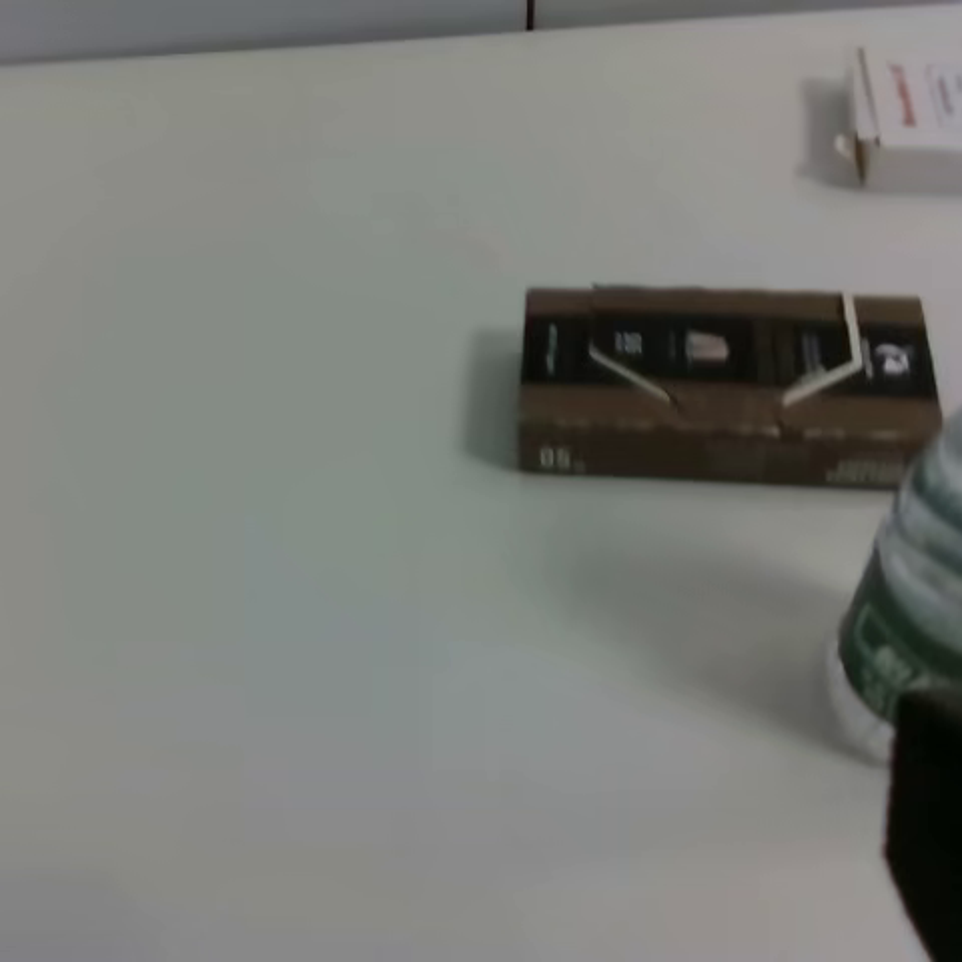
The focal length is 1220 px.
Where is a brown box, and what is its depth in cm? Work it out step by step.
Pixel: (728, 387)
Edges: (520, 374), (938, 394)
Apparent size = √((938 − 520)² + (394 − 374)²) = 418 px
Physical size ≈ 15.0 cm
Depth = focal length × physical size / apparent size = 1220 × 15.0 / 418 = 43.8 cm
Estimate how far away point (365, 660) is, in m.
0.43
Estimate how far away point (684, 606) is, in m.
0.44
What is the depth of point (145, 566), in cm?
46.6
